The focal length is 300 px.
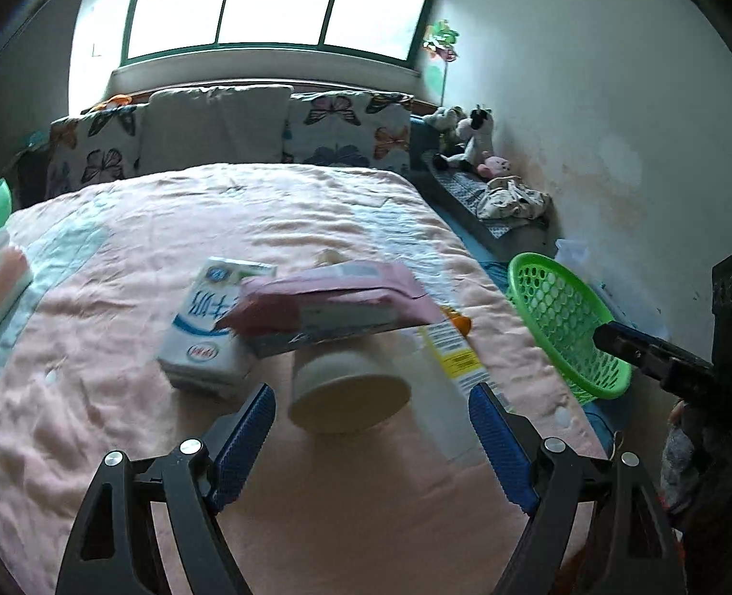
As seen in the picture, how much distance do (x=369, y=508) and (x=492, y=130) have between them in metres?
1.461

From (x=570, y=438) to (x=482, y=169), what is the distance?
46.63 inches

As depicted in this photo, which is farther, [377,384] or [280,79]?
[280,79]

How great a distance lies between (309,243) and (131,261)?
0.220 m

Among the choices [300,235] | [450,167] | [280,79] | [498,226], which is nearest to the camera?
[300,235]

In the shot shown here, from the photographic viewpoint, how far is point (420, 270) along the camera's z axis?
354mm

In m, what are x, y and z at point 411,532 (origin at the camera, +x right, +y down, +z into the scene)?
(0.029, 0.150, 0.143)

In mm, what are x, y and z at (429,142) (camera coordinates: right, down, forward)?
(316, -777, 1313)

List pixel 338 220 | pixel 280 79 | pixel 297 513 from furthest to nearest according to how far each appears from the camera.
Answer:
pixel 280 79, pixel 338 220, pixel 297 513

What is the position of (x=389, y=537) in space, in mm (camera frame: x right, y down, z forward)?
(14, 149, 140)

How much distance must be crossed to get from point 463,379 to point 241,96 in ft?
3.837

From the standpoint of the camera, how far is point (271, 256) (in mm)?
311

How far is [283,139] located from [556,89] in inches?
45.19

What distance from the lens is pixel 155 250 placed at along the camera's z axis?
0.920 feet

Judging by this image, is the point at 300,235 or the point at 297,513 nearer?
the point at 297,513

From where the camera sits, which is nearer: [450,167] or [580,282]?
[580,282]

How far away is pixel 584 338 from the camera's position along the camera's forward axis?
0.438m

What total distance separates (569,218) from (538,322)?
709 mm

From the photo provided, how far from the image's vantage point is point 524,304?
0.326 m

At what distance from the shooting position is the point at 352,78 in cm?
154.3

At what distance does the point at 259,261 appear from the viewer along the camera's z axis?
302 millimetres

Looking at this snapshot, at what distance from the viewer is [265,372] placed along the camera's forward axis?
8.26 inches

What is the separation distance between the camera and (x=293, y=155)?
1.033 meters
